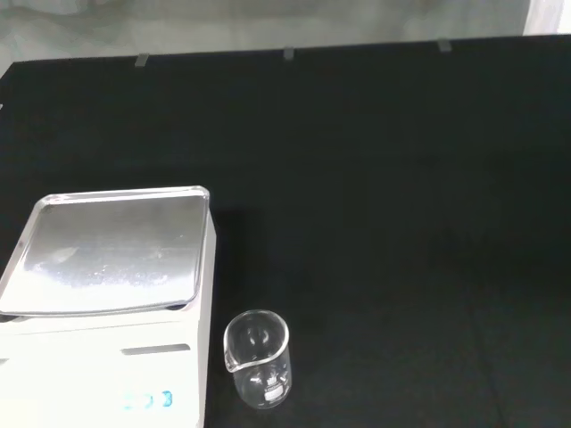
Is the surface at [424, 332] further away from the camera than the surface at [95, 96]?
[a] Yes [b] No
b
Can you tell how far the surface at [536, 152] is from the camera?
[a] 141 cm [b] 36 cm [c] 281 cm [d] 71 cm
d
Tell me the distance between the camera and the surface at [47, 346].
[a] 93 cm [b] 47 cm [c] 24 cm
b
I want to know how far the surface at [503, 96] is from the camera.
[a] 81 cm [b] 55 cm [c] 37 cm
a
Camera-wise, the surface at [441, 94] or the surface at [530, 296], which is closer?
[a] the surface at [530, 296] [b] the surface at [441, 94]
a
The surface at [530, 296] to the surface at [95, 96], how far?
[a] 279 cm [b] 69 cm [c] 139 cm [d] 34 cm
b
